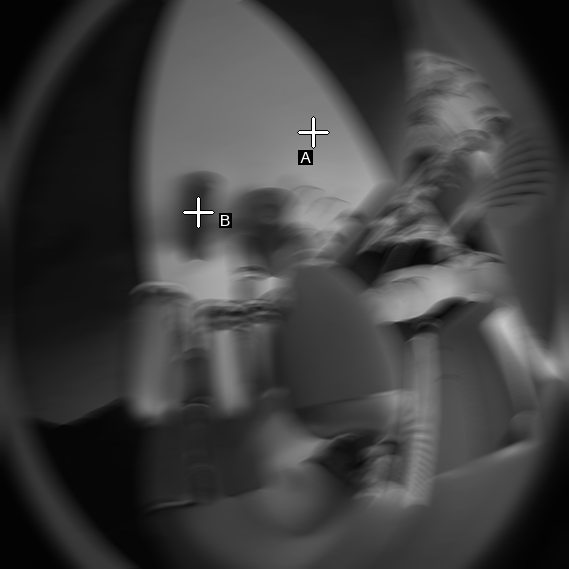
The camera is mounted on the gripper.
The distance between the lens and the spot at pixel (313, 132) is 9.9 cm.
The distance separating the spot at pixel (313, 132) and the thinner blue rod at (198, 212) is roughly 9.5 cm.
